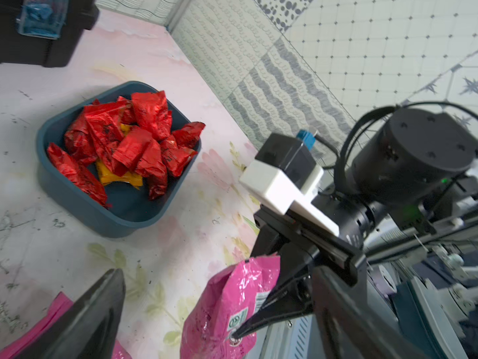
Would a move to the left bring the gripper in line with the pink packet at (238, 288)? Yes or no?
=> No
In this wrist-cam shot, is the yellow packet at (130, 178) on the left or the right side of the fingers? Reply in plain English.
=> It's left for the yellow packet at (130, 178).
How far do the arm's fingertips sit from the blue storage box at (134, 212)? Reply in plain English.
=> I estimate 26.3 cm.
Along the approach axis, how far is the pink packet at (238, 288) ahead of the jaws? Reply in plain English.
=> Estimated 2.7 cm.
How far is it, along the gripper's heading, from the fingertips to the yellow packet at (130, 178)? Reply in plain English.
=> Something like 20.7 cm.
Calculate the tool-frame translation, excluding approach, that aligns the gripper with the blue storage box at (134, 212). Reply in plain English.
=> Go 12.1 cm left and 13.1 cm down.
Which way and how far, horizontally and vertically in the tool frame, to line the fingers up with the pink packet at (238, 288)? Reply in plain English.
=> Move the gripper 1.3 cm right and 4.5 cm down.
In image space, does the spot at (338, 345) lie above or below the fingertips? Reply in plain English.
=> The spot at (338, 345) appears below the fingertips in the image.
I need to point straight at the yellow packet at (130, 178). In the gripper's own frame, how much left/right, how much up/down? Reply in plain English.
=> You'd move 12.4 cm left and 8.4 cm down.
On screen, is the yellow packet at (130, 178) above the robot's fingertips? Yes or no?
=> Yes.
